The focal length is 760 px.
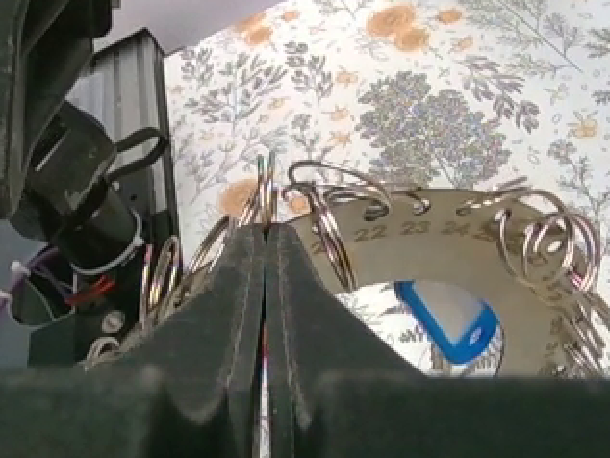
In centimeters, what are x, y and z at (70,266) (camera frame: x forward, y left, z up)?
(60.3, 18.8, -2.9)

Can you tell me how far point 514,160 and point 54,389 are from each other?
0.508m

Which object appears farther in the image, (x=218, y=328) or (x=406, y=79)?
(x=406, y=79)

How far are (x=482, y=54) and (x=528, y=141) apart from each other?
0.356 feet

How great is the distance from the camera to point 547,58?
56.3cm

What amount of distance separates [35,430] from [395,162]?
53.3cm

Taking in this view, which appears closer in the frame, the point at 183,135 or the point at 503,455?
the point at 503,455

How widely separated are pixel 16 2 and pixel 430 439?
0.505 feet

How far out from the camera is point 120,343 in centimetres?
54.8

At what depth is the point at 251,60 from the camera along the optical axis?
2.354 feet

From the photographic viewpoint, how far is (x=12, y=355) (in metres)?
0.587

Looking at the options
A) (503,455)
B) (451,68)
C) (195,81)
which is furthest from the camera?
(195,81)

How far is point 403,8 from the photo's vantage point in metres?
0.677

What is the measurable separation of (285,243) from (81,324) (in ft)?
1.570

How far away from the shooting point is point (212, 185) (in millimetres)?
620

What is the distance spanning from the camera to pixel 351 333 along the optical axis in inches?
3.64

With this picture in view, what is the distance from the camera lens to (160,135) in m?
0.667

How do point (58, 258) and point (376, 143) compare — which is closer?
point (376, 143)

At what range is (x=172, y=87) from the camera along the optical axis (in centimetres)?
74.1

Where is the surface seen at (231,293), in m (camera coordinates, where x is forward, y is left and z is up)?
(0.105, 0.010, -0.009)

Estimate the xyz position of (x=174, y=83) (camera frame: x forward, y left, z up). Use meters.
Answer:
(0.745, 0.131, 0.146)

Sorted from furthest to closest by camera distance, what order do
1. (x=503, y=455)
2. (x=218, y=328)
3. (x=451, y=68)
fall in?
(x=451, y=68)
(x=218, y=328)
(x=503, y=455)

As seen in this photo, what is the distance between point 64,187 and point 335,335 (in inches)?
17.90
